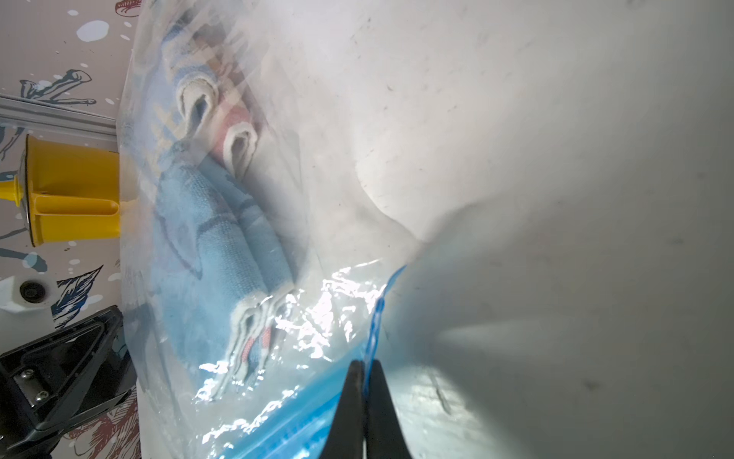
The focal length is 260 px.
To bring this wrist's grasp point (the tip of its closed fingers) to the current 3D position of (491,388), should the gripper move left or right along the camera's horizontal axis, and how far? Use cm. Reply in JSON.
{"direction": "right", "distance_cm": 4.2}

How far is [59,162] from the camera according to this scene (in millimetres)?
409

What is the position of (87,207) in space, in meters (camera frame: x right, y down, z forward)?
(-0.436, -0.027, 0.403)

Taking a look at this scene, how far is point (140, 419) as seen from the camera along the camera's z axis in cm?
51.5

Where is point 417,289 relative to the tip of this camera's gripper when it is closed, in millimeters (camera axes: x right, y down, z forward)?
(20, -27, 7)

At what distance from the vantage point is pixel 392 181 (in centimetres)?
10.5

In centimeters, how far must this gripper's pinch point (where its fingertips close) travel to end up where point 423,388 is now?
2.6

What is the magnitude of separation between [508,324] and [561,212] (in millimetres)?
35

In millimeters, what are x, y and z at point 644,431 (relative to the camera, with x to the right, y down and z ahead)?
(69, 47, 63)

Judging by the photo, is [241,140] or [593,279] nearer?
[593,279]

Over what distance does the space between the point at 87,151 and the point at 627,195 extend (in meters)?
0.685

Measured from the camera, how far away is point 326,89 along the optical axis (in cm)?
12.8

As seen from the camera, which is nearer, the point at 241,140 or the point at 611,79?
the point at 611,79

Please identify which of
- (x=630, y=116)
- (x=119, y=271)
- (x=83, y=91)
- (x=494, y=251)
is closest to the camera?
(x=630, y=116)

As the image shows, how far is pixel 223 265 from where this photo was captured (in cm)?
12.3

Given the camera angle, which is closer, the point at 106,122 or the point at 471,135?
the point at 471,135

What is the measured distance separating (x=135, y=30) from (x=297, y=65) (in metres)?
0.538

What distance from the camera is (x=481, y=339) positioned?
88 millimetres

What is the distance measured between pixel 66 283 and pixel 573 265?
0.863 metres

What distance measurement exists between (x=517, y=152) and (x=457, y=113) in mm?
23

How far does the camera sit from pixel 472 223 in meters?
0.087

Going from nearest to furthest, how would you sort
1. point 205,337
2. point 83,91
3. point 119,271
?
point 205,337, point 83,91, point 119,271

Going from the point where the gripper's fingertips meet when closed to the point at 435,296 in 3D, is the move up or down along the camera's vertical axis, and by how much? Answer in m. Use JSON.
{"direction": "up", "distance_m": 0.026}

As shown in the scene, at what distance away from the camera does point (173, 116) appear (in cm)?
17.3

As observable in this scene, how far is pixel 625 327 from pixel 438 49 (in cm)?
9.5

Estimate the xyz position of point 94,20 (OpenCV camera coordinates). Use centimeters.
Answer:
(-45.3, -32.2, 43.0)

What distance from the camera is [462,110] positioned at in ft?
0.284
